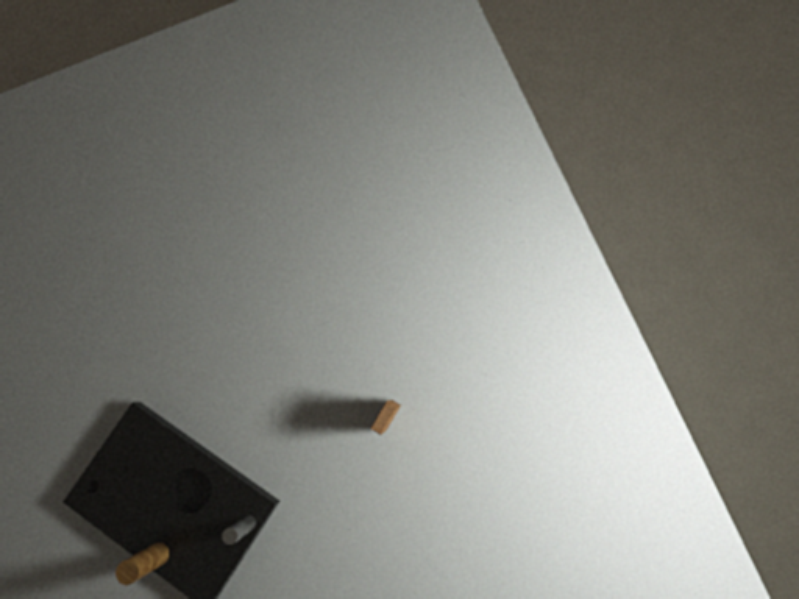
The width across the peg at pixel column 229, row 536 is 15 mm.
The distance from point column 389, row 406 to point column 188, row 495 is 248 mm.
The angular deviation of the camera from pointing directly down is 10°.
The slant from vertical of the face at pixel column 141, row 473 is 90°.
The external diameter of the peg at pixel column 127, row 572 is 22 mm.
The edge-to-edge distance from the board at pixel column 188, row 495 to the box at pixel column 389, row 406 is 128 mm.
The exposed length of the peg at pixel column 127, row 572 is 58 mm.
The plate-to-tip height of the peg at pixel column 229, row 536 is 53 mm.
